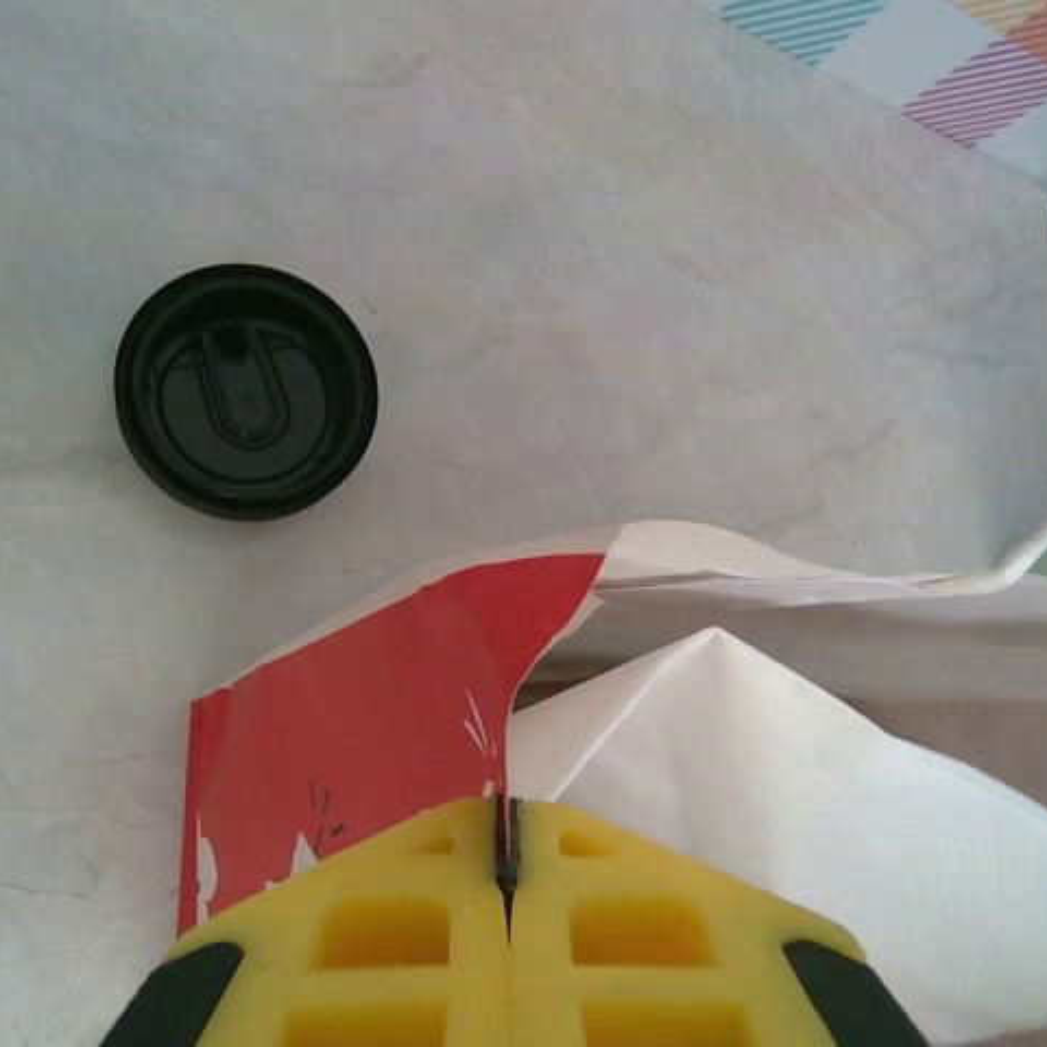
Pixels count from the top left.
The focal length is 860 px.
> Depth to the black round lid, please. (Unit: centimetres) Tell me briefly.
Depth: 31.5 cm.
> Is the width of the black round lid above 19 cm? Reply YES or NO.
NO
